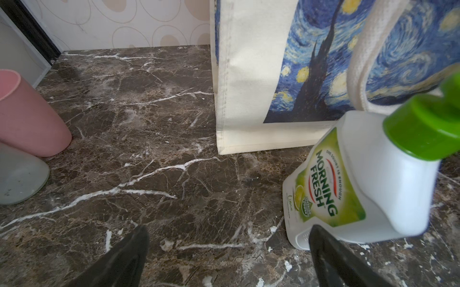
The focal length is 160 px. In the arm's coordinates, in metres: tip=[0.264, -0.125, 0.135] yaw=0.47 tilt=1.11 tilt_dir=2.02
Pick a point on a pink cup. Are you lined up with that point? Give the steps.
Pink cup: at (42, 134)
Spot straight below the gripper: (222, 252)
Error right in the image ≈ -0.263 m
Error up in the image ≈ 0.130 m
Image right, in the arm's axes = (cos(yaw), sin(yaw)) = (cos(0.47), sin(0.47)) = (0.892, 0.453)
Image up, in the arm's axes = (-sin(yaw), cos(yaw)) = (-0.453, 0.892)
Move = error right × image right + error up × image up = -0.263 × (0.892, 0.453) + 0.130 × (-0.453, 0.892) = (-0.293, -0.003) m
Target = tip + move = (0.264, -0.125) + (-0.293, -0.003) = (-0.029, -0.128) m
Distance to move = √((-0.293)² + (-0.003)²) = 0.293 m
Lined up (within 0.02 m)? 0.293 ≥ 0.02, so no
